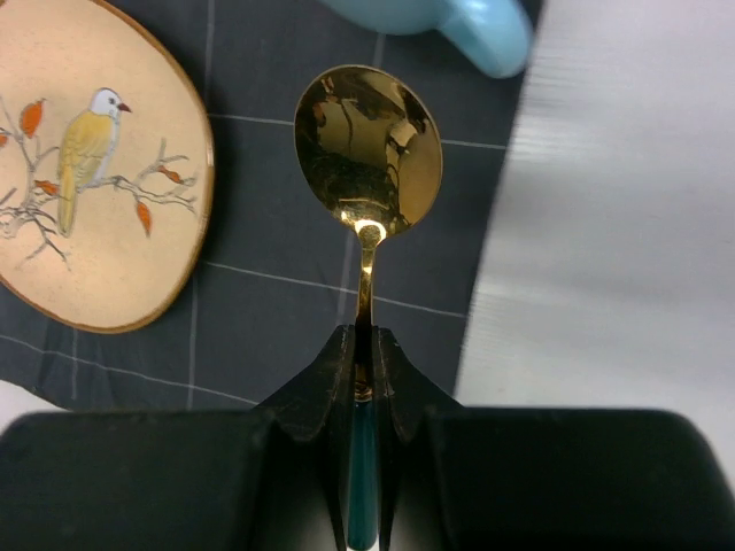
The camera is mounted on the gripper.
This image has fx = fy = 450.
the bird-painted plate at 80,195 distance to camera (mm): 287
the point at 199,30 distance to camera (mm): 248
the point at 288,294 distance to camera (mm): 267
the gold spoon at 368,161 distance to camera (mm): 121
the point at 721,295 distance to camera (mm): 208
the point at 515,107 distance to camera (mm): 213
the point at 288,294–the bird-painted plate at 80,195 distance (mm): 152
